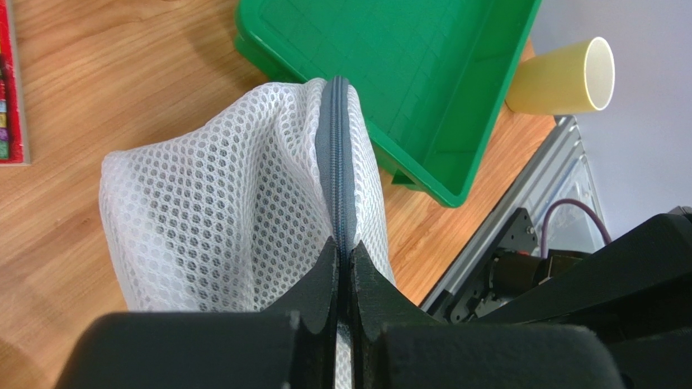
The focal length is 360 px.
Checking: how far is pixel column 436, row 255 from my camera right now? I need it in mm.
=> 411 millimetres.
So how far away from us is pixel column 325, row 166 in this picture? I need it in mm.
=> 142 millimetres.
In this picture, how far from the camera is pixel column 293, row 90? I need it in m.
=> 0.171 metres.
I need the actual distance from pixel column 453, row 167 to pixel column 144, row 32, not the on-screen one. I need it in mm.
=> 276 millimetres.
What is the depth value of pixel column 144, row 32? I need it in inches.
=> 9.3 inches.
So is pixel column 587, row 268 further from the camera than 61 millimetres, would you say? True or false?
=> True.
